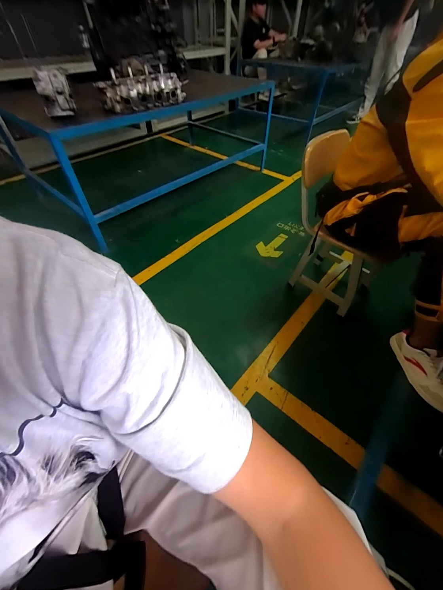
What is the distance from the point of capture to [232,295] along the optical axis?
1.440 m

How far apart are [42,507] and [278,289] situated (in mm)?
1361

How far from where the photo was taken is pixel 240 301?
1.420 metres

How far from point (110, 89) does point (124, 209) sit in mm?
625

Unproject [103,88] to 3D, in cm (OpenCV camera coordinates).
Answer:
(-64.0, -112.2, 129.6)

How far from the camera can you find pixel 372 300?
54.52 inches

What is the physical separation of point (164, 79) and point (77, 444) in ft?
6.036

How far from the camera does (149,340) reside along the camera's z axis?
0.173 m

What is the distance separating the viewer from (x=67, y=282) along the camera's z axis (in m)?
0.154

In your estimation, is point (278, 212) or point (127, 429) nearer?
point (127, 429)

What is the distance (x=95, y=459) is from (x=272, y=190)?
8.117 ft

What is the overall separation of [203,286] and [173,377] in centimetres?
130.2

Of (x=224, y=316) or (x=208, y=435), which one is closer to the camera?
(x=208, y=435)

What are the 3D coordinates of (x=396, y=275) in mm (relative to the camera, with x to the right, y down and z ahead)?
(910, -102, 1247)

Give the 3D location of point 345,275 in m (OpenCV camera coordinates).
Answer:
(0.723, -0.116, 1.394)

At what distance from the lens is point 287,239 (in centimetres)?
178.2

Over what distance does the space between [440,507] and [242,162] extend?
9.107 feet

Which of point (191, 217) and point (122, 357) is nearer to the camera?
point (122, 357)

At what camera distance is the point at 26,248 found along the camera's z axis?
0.138m

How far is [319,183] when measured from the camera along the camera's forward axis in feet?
3.247

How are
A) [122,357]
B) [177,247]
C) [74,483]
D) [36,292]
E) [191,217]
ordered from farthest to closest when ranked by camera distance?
[191,217] > [177,247] > [74,483] > [122,357] > [36,292]

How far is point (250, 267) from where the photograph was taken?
1.542 metres

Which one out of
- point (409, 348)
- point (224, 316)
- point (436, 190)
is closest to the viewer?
point (436, 190)
